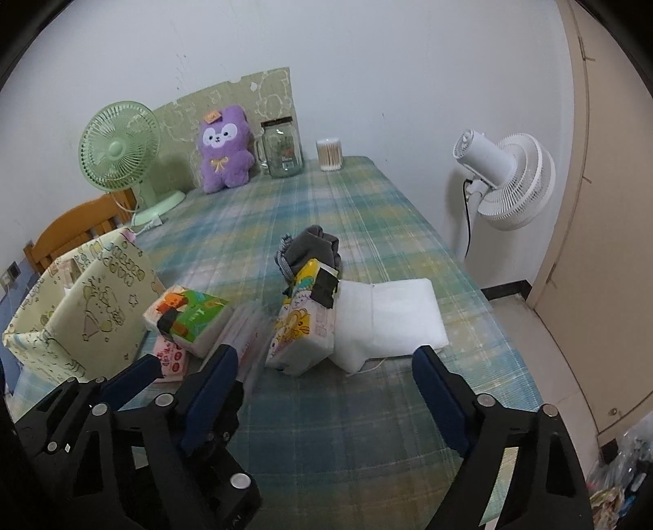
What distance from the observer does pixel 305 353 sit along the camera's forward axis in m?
0.144

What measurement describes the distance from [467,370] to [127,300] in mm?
298

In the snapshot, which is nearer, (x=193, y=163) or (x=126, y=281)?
(x=126, y=281)

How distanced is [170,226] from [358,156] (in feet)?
1.647

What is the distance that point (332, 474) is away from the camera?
0.112 metres

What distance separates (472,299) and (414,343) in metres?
0.090

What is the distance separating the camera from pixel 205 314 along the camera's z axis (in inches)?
7.39

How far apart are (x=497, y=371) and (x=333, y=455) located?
0.416 ft

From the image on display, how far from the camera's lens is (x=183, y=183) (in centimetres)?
62.1

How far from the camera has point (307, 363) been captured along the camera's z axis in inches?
6.00

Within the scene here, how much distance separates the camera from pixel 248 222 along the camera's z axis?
37.4 centimetres

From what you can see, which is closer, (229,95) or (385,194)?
(385,194)

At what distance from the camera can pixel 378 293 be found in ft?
0.610

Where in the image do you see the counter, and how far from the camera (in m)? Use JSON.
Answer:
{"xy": [367, 212], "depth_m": 0.344}

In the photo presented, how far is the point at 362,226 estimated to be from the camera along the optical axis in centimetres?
31.5

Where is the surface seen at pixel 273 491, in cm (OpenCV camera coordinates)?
(-3.0, 12.2, 10.5)

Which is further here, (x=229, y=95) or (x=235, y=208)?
(x=229, y=95)

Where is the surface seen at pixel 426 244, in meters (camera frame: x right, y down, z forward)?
(0.116, -0.042, 0.267)
